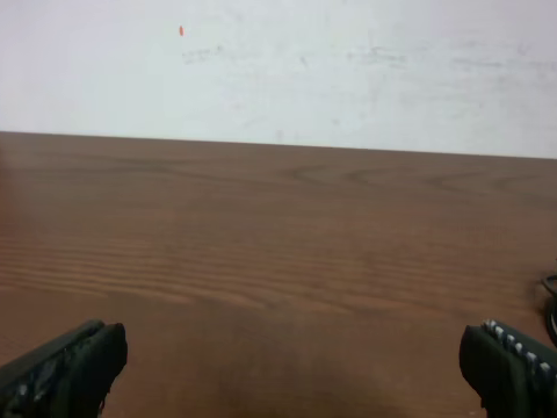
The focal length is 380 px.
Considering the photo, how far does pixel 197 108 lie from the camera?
0.606 m

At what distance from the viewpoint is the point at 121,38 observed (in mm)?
564

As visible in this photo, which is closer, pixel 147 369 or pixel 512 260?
pixel 147 369

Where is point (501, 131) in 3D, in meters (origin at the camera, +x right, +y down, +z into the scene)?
(0.352, -0.122, 0.574)

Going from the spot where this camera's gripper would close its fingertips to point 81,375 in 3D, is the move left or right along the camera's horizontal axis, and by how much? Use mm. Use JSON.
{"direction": "left", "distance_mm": 43}

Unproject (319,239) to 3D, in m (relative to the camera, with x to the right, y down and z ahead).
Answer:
(0.044, 0.033, 0.401)

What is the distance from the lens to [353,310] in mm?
317

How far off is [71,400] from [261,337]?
0.756 ft

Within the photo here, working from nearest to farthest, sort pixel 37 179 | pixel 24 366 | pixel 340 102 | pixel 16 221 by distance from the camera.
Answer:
1. pixel 24 366
2. pixel 16 221
3. pixel 37 179
4. pixel 340 102

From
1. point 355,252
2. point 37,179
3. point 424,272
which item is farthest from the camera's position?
point 37,179

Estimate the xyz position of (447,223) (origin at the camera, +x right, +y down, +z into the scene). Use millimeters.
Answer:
(196, 17, 427)

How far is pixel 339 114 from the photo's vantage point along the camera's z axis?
0.587 m

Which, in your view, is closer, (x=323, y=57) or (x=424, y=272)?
(x=424, y=272)

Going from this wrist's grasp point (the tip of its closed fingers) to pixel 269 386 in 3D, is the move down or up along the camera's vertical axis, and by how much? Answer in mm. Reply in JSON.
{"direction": "down", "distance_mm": 88}

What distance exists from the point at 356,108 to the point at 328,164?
10.2cm

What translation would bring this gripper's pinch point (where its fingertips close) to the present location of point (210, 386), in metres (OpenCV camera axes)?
(-0.050, 0.087, 0.164)

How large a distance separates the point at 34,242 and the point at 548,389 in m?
0.447

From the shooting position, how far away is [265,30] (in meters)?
0.536

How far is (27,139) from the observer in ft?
2.074

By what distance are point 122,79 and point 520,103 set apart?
2.005 ft

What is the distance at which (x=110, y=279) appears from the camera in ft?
1.148

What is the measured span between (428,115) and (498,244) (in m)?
0.255

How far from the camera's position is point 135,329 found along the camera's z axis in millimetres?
301

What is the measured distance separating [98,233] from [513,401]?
41.2cm

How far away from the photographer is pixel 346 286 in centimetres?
34.1

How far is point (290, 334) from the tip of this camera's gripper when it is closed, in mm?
210

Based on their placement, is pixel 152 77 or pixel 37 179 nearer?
pixel 37 179
